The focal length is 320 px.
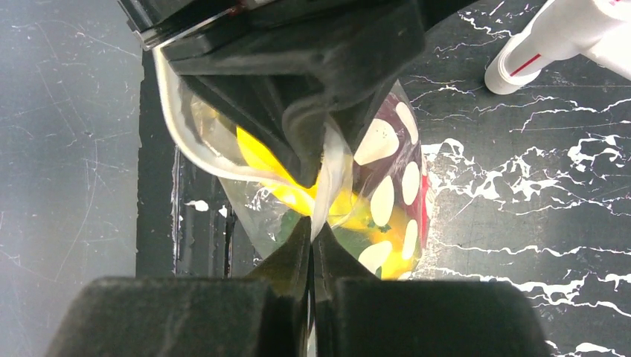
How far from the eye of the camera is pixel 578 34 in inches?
6.45

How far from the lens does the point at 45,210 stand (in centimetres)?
42.4

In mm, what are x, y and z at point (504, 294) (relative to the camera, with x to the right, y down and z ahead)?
(19, 12, 33)

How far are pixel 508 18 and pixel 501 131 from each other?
10.8cm

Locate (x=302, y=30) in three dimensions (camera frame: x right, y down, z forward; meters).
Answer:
(-0.003, -0.031, 0.066)

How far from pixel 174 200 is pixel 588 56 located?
0.390 m

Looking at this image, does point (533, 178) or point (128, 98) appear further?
point (128, 98)

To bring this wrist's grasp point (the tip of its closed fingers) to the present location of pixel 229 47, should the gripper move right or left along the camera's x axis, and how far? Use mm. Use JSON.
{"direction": "left", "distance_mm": 21}

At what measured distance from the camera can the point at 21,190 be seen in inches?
16.98

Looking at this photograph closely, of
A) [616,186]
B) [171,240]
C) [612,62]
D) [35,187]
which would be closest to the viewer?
[612,62]

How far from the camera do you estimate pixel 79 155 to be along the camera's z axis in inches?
16.13

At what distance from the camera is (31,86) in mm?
423

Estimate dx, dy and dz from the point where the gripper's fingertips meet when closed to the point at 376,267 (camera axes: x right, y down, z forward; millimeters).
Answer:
(36, 30, 34)

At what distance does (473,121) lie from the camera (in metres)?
0.315

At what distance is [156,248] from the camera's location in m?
0.390

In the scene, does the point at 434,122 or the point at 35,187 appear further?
the point at 35,187

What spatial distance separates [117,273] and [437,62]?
1.469 ft

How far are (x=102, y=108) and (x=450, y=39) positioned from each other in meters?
0.412

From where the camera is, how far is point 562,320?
0.304 meters

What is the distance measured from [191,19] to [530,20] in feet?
1.118

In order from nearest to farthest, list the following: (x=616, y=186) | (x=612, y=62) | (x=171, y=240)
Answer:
(x=612, y=62)
(x=616, y=186)
(x=171, y=240)

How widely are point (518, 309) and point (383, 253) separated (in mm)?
160

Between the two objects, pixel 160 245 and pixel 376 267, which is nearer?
pixel 376 267

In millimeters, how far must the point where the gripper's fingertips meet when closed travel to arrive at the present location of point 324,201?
21

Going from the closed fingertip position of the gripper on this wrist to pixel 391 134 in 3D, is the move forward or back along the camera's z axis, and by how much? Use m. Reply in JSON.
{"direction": "forward", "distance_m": 0.037}

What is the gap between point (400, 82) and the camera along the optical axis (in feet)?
1.074

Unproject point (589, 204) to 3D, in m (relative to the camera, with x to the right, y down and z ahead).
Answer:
(0.255, 0.021, 0.297)
